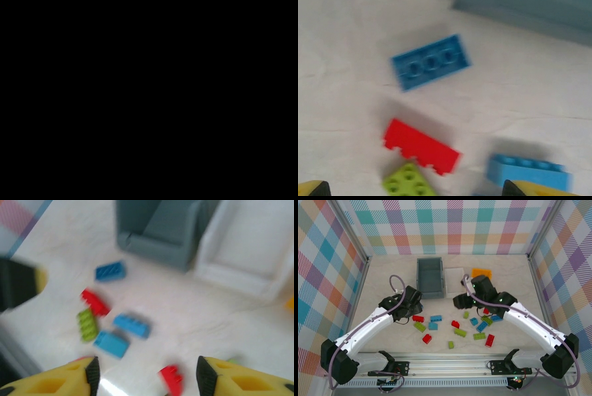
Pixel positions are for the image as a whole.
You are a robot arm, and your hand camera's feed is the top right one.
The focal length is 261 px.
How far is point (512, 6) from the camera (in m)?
0.21
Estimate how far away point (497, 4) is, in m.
0.21
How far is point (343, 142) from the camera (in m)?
0.23
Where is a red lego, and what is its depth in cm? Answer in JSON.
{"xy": [421, 147], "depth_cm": 21.0}
